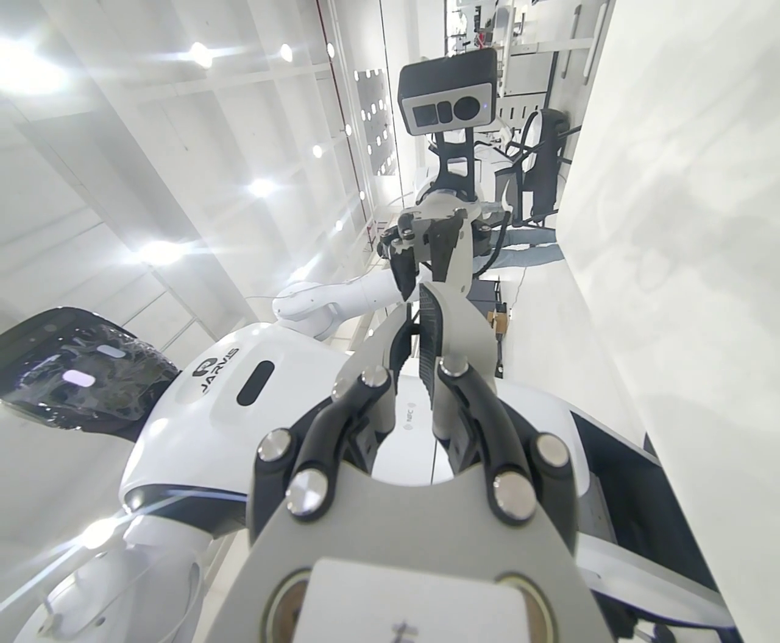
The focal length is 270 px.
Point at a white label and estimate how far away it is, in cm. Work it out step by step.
Location: (353, 601)
Opposite edges: (304, 600), (523, 600)
Apparent size = 523 − 304 = 219 px
Real size ≈ 3.6 cm
Depth = focal length × real size / apparent size = 270 × 3.6 / 219 = 4.4 cm
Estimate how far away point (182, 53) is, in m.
3.195
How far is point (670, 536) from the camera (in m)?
0.450
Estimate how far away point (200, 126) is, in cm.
342.0
